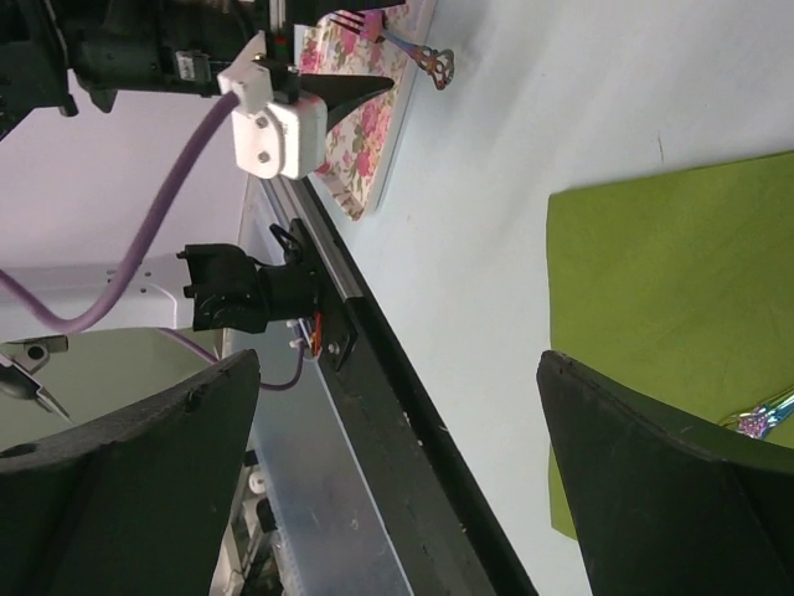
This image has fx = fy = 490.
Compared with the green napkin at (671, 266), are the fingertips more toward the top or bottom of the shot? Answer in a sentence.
The fingertips are closer to the bottom edge than the green napkin at (671, 266).
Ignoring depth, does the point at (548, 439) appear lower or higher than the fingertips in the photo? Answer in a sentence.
The point at (548, 439) is lower in the photo.
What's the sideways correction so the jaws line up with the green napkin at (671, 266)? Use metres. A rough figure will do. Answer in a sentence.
The lateral move that lines the hand up with the green napkin is 0.13 meters to the right.
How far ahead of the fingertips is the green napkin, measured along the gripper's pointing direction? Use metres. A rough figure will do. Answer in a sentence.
Along where the gripper points, the separation between its tips and the green napkin is 0.07 meters.
